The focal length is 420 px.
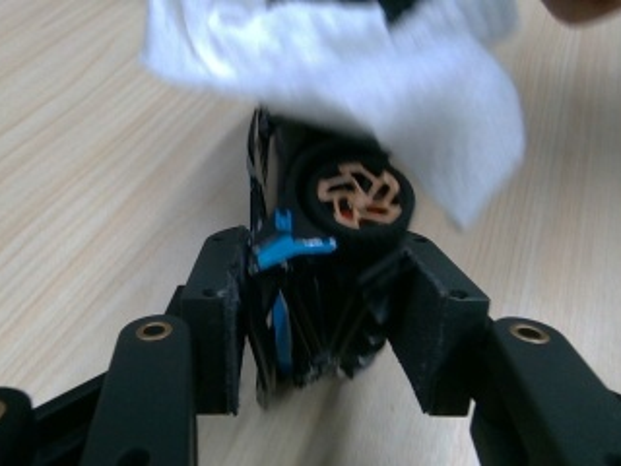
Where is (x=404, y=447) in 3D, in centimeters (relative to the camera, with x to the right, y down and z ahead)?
(2.6, 6.0, 11.9)

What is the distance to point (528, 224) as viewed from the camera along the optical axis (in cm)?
16.9

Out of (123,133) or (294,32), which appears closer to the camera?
(294,32)

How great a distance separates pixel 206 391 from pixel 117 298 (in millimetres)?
81

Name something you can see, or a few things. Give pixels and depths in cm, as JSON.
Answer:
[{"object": "white wipe", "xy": [352, 66], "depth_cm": 8.6}, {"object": "small black toy", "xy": [352, 200], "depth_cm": 8.0}]

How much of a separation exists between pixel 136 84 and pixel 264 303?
0.575 ft

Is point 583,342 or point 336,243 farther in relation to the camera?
point 583,342

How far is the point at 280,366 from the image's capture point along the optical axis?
0.089 metres

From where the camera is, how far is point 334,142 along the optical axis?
0.084 metres

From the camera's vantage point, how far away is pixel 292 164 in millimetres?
85

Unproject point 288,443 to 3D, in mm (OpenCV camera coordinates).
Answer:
(-6, 59, 118)

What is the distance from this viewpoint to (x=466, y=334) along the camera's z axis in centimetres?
7.3

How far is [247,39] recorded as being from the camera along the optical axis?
85 millimetres

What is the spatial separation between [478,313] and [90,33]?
263mm

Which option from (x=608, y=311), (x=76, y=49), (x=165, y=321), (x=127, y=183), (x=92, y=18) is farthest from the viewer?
(x=92, y=18)

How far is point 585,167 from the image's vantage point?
7.45 inches

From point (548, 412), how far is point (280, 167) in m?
0.061

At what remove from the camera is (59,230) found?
0.509 feet
